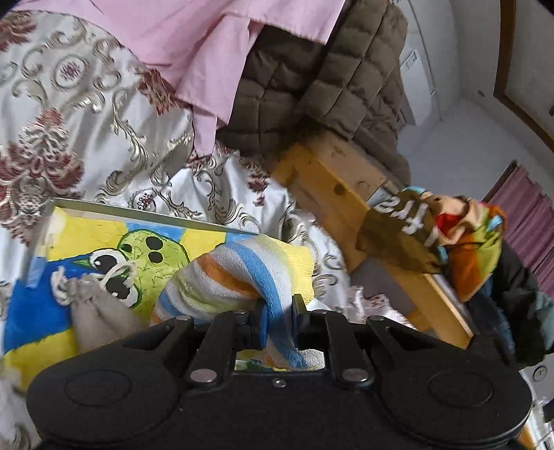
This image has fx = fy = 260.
Checking: how far is the spot at pixel 83,82 from my camera right now? (in centimetres) Roughly is fine. Reply in plain English. Answer: Its depth is about 25 centimeters.
Which has the larger distance to the camera, the spot at pixel 290,127 or the striped sock near 239,277? Reply in plain English. Answer: The spot at pixel 290,127, I'd say.
Between the spot at pixel 347,129 and the spot at pixel 80,260, which is at greater depth? Reply in plain English. Answer: The spot at pixel 347,129 is the more distant one.
What's farther from the viewpoint: the spot at pixel 197,370 or the spot at pixel 353,305? Reply in plain English. Answer: The spot at pixel 353,305 is deeper.
Now find how far the spot at pixel 80,260 is from the striped sock near 239,277. (in centimetres) Roughly is fine. Reply in plain English. Answer: It's about 25 centimeters.
does the camera sit more than 20 centimeters from the spot at pixel 161,118
(Y/N) Answer: Y
